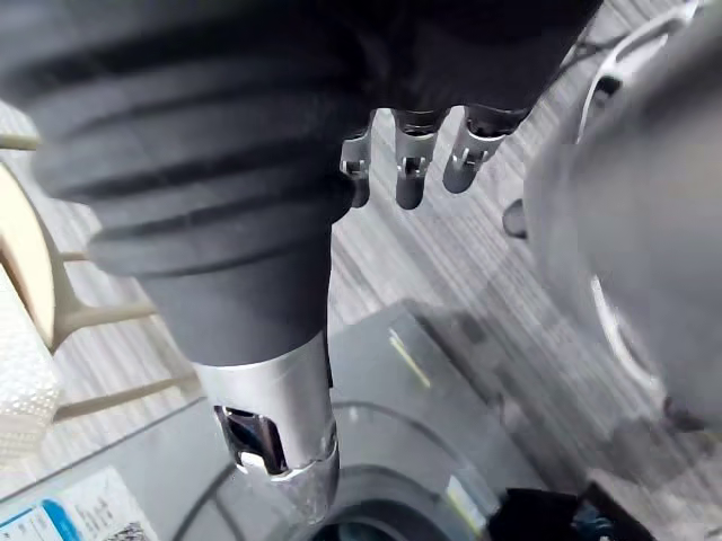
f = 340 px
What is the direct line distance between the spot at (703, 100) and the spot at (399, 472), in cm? Roughly 38.2 centimeters
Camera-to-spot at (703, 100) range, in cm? Roughly 10.9 centimeters
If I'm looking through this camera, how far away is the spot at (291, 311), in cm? Roughly 6.5 centimeters
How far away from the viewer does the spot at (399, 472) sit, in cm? Roughly 37.3 centimeters
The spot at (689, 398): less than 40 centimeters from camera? Yes
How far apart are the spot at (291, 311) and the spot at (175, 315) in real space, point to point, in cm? Roughly 2.1 centimeters
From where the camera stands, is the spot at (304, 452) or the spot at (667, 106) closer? The spot at (304, 452)
